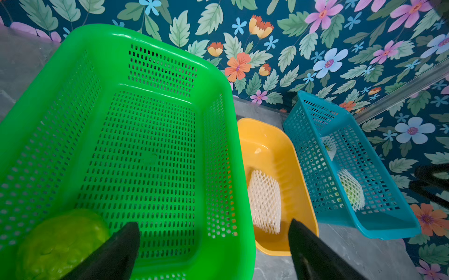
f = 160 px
- Camera view: the yellow tray seen at (267, 135) left or right of the gripper?
= right
- In this image, how far are the gripper's fingertips from the green basket seen at (158, 72) (cm)? Digits only.
= 31.5
- What is the depth gap between the gripper fingertips and the yellow tray seen at (267, 135), along the approach direction only (cm)? Digits only.
= 29.7
